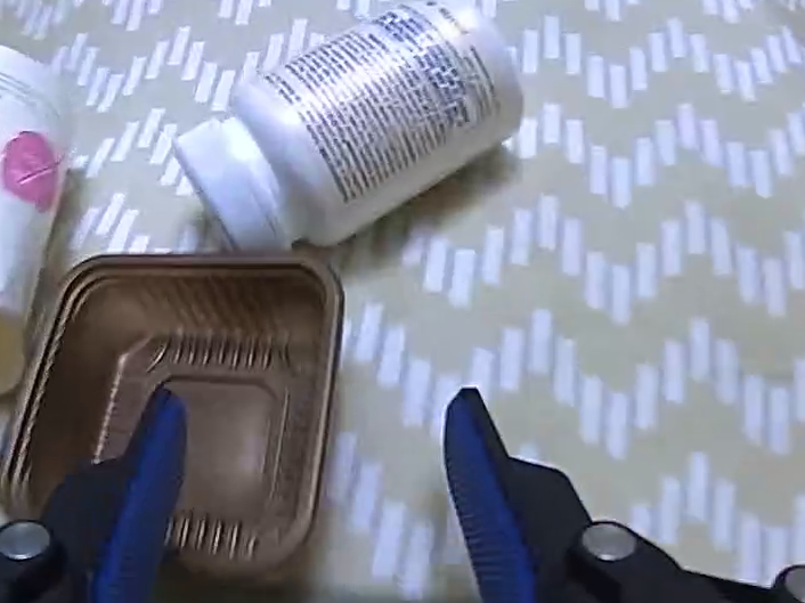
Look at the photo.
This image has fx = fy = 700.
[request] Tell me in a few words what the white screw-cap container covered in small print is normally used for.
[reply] Holding pills or supplements
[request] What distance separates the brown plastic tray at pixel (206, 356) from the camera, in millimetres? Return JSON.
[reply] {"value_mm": 163}
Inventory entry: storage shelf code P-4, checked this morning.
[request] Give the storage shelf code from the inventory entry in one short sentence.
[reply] The storage shelf code is P-4.
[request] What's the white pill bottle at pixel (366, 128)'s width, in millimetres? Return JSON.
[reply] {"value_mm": 44}
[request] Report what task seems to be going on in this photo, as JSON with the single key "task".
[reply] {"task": "handling objects on a table with a gripper"}
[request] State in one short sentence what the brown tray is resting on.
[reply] The brown tray is resting on a patterned cloth or surface.
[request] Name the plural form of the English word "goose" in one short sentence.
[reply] The plural of "goose" is "geese".
